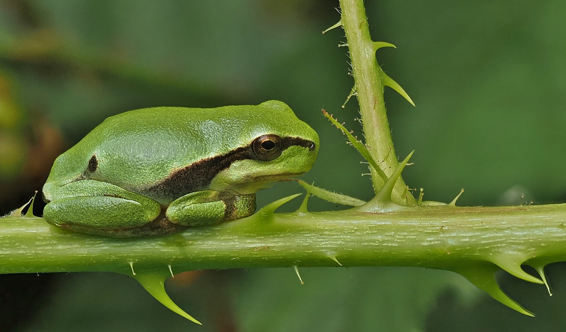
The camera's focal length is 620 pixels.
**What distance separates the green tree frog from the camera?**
The distance from the camera to the green tree frog is 3 inches.

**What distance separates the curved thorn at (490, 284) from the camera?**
The distance from the camera to the curved thorn at (490, 284) is 3 inches.

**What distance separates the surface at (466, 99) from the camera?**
The distance from the camera to the surface at (466, 99) is 4 inches.

